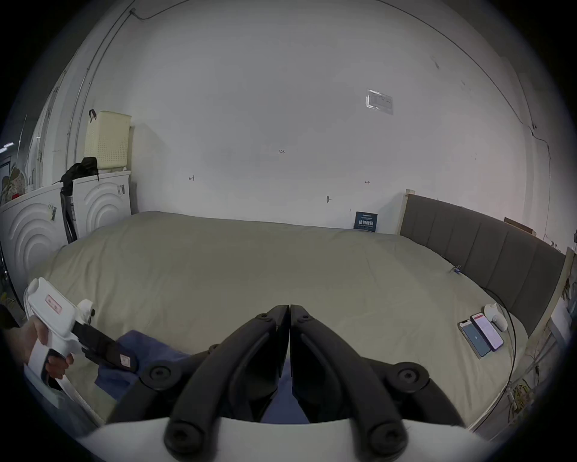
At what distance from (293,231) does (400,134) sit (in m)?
1.070

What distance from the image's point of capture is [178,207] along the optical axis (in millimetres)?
1125

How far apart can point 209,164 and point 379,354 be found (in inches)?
50.43

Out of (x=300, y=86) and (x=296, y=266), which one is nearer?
(x=296, y=266)

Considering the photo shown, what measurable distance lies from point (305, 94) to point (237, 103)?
0.454 m

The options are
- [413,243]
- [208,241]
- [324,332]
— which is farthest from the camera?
[413,243]

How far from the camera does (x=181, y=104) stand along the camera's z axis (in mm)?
877

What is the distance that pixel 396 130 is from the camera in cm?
94.8

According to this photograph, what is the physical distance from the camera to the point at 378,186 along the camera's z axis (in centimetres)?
108.3

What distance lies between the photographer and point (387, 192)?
3.585 feet

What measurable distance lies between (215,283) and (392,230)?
1263mm

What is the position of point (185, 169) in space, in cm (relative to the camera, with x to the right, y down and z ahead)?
(-75.0, -44.9, 104.1)

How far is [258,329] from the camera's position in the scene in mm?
74

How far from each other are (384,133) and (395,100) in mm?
335

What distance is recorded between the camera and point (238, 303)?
0.373 metres

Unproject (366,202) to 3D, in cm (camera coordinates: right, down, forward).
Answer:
(54.8, -20.6, 111.8)

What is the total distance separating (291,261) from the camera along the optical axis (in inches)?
23.75

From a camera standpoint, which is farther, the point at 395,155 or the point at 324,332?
the point at 395,155

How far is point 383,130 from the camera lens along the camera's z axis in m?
0.959

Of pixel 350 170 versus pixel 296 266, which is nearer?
pixel 296 266

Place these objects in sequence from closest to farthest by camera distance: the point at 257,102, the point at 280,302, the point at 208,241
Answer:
1. the point at 280,302
2. the point at 208,241
3. the point at 257,102

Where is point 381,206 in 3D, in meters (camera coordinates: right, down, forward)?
(0.679, -0.185, 1.125)

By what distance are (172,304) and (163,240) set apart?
0.451 metres
